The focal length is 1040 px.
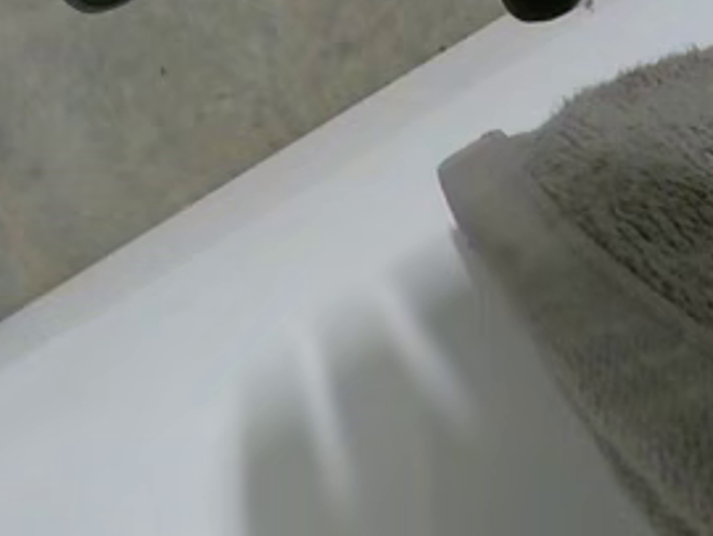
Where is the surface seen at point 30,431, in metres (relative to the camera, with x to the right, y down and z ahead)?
(-0.106, 0.054, 0.366)

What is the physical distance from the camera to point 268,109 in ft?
1.909

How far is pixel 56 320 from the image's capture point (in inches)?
19.94

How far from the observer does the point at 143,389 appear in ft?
1.105

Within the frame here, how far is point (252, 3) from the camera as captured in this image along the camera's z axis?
0.567 m

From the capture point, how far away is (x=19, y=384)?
43.5 centimetres

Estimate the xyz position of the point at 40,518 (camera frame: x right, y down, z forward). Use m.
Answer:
(-0.081, 0.065, 0.287)

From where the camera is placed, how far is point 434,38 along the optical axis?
0.580m

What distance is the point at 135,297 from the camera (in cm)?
46.1

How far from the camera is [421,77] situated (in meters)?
0.550

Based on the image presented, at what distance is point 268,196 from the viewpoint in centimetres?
49.4
